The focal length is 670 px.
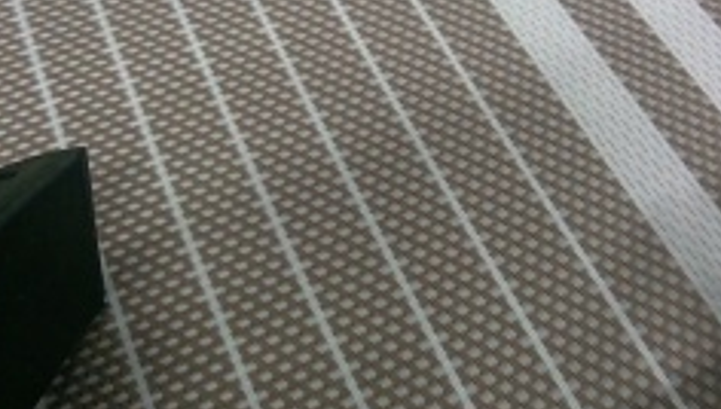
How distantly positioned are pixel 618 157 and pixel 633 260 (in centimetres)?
1.7

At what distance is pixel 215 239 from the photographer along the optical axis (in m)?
0.099

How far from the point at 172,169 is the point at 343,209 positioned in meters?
0.028

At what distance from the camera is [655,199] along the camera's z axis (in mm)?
102

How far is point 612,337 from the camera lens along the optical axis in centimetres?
9.5

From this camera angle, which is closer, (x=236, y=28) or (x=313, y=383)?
(x=313, y=383)

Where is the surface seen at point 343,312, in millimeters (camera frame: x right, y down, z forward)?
(-2, 15, 96)

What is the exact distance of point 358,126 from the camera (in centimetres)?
10.7

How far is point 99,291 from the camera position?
3.75 inches

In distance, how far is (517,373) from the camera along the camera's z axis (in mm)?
93

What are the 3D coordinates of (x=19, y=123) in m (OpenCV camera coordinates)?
(-0.055, -0.013, 0.106)

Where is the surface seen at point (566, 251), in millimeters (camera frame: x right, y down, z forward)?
(31, 7, 99)

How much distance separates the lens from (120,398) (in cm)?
9.1

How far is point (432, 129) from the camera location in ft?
0.350

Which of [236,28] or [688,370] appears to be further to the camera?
[236,28]

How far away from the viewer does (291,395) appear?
3.60 inches

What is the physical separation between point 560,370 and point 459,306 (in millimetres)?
16

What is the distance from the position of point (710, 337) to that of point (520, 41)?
0.180 feet
